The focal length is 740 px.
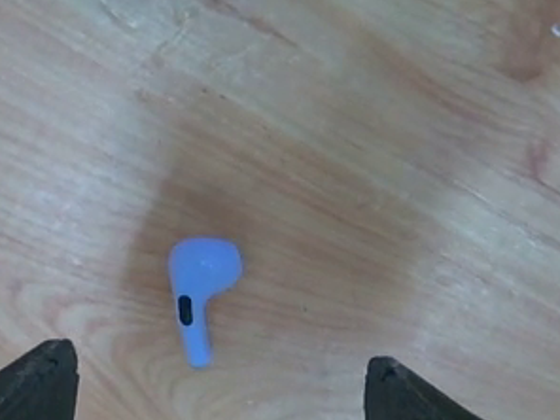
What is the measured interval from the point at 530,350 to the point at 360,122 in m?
0.068

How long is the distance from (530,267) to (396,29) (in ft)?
0.202

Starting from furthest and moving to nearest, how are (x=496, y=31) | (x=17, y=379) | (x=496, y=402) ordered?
(x=496, y=402) → (x=496, y=31) → (x=17, y=379)

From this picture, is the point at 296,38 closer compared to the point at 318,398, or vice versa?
the point at 296,38

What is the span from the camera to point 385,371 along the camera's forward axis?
135mm

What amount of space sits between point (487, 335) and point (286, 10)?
3.43 inches

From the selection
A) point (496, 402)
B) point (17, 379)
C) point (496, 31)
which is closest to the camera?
point (17, 379)

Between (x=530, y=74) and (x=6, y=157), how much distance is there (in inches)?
4.58

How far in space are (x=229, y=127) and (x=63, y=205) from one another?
43 mm

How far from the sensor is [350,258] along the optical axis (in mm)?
172

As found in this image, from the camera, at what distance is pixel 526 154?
0.544ft

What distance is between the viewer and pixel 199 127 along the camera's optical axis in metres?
0.165

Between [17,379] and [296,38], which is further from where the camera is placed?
[296,38]

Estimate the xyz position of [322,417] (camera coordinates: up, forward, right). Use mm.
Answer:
(-52, 182, 11)

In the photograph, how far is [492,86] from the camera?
0.533ft

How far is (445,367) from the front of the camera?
17.8 centimetres

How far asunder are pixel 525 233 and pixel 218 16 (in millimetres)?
83

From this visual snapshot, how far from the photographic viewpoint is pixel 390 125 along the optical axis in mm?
165

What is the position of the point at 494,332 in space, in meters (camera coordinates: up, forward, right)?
(-0.029, 0.176, 0.050)

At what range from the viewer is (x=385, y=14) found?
0.522 feet

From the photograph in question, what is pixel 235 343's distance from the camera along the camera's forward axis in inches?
7.00

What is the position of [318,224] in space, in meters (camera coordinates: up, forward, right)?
(-0.003, 0.170, 0.009)
